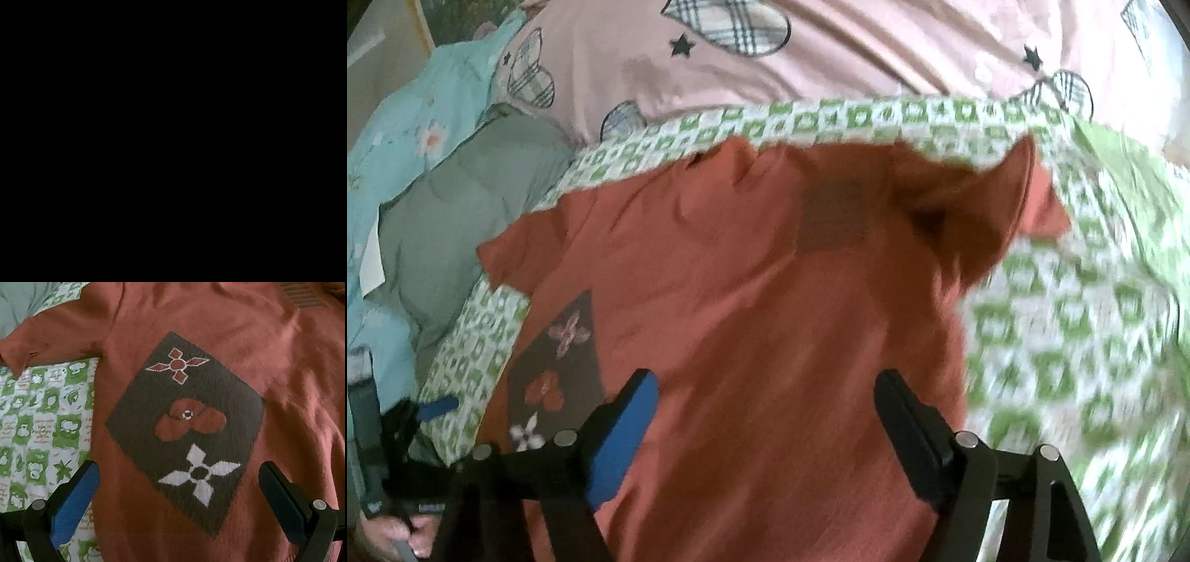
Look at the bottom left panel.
Tell which is farther away: the green-and-white checked blanket @ column 30, row 422 or the point at column 300, row 419.
green-and-white checked blanket @ column 30, row 422

what depth is the point at column 189, row 480 at
Report lengths in mm. Roughly is fine. Leave out the unit.
171

Tell me which of the point at column 226, row 349 and the point at column 42, row 473 sits nearer to the lens.
point at column 42, row 473

What is the distance between the camera and the sweater @ column 280, row 369, in mm? Roughly is fine. Leave out the unit.
223

Identify the one closer to the camera: the point at column 54, row 521 or the point at column 224, row 393.
point at column 54, row 521

Estimate the real-world distance between the sweater @ column 280, row 369 and the green-and-white checked blanket @ column 30, row 422. Report lengths in mm. Roughly is fine. Leave out the unit.
344

The point at column 226, row 349 to the point at column 42, row 473, how far, in mm? Roughly is fine. Leave out the unit.
273

For this image, determine the depth of the point at column 223, row 484. Report lengths in mm. Roughly is fine. Leave out the unit.
165

